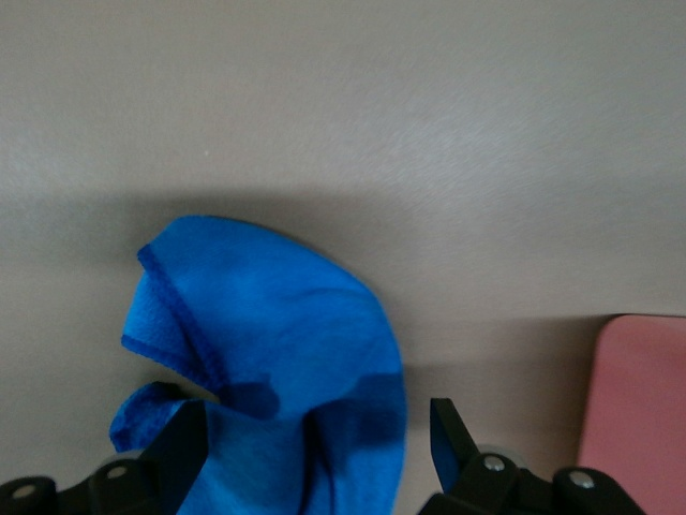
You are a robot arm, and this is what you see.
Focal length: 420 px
camera to the point at (254, 321) distance pls
Report lengths in cm. Answer in JSON.
Answer:
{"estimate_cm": 16.5}
Compute the depth of the point at (150, 403) in camera coordinates. Report lengths in cm. Answer in JSON.
Answer:
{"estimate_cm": 17.1}
What's the as-the-crow-flies distance from the point at (150, 403) to the point at (626, 124) in cm? Answer in JSON.
Answer:
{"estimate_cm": 23.0}
From this vantage point, how far off is the point at (383, 423) in cm? Answer in JSON.
Answer:
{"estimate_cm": 17.1}
